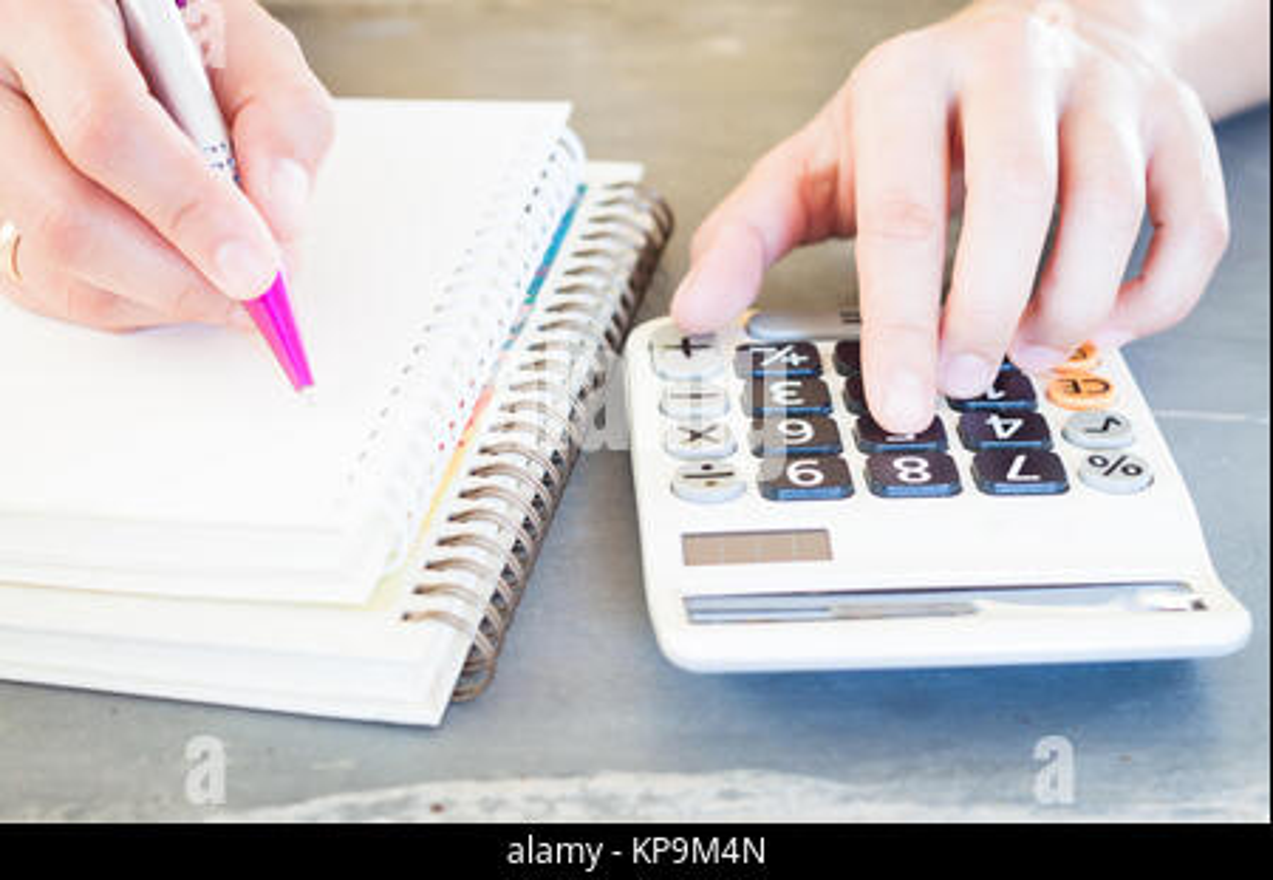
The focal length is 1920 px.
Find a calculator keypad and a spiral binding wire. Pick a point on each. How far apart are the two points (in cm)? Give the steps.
Calculator keypad: pixel (889, 462), depth ≈ 35.6 cm
Spiral binding wire: pixel (538, 428), depth ≈ 36.1 cm
Offset in the image plane ≈ 6.5 cm
Depth offset = 36.1 - 35.6 = 0.5 cm
Total distance = √(offset in the image plane² + depth offset²) = √(6.5² + 0.5²) = 6.5 cm
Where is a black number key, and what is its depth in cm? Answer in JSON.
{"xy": [1019, 473], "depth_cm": 35.0}
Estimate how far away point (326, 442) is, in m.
0.34
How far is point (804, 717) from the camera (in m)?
0.33
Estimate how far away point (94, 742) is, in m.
0.33
